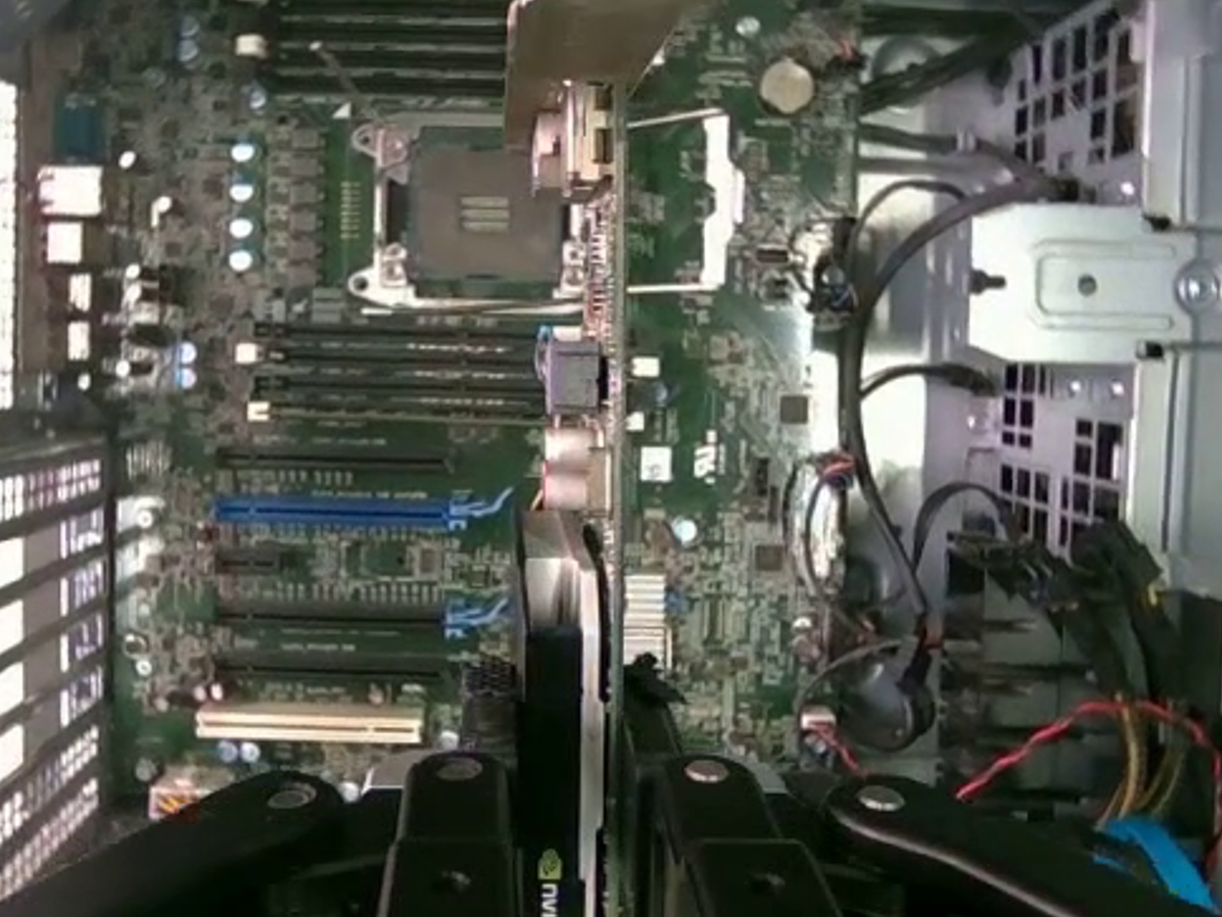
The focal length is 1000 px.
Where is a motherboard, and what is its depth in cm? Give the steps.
Location: (339, 284)
Opposite edges: (114, 400), (818, 340)
Size in the image = sqrt((818 - 114)^2 + (400 - 340)^2) = 707 px
Real size: about 27.4 cm
Depth = focal length * real size / size in the image = 1000 * 27.4 / 707 = 38.8 cm
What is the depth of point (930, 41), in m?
0.39
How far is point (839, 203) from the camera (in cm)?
38.1
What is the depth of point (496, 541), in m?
0.39
